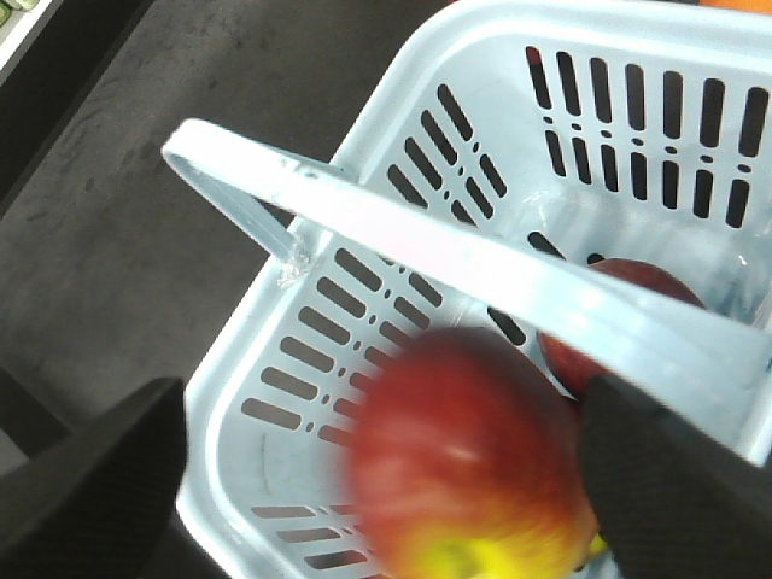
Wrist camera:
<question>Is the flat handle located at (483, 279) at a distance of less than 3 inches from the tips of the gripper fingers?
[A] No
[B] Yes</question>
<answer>B</answer>
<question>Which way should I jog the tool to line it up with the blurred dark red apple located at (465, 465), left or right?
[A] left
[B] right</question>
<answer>B</answer>
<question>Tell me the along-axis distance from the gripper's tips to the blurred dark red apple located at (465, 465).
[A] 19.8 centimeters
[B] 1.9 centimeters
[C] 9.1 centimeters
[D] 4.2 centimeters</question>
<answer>D</answer>
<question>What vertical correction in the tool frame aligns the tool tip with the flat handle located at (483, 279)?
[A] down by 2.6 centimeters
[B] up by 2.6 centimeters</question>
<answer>B</answer>
